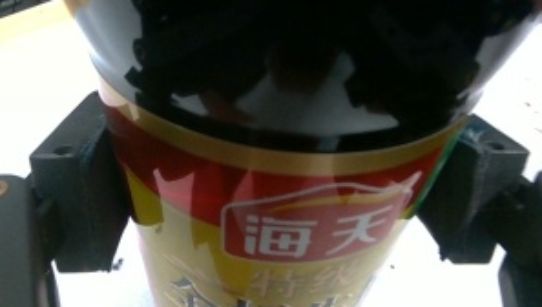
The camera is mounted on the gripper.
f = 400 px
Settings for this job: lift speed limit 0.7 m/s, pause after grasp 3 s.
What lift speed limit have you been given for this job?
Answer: The lift speed limit is 0.7 m/s.
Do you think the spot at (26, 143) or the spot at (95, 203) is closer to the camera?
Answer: The spot at (95, 203).
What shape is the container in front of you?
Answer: Round, like a cylinder
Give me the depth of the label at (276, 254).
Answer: 7.1 cm.
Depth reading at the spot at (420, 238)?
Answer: 20.2 cm.
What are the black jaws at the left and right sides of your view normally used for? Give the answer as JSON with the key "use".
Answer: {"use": "gripping and holding objects"}
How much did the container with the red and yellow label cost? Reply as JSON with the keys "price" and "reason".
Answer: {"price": null, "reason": "The photo doesn't show what it cost, so I can't tell."}
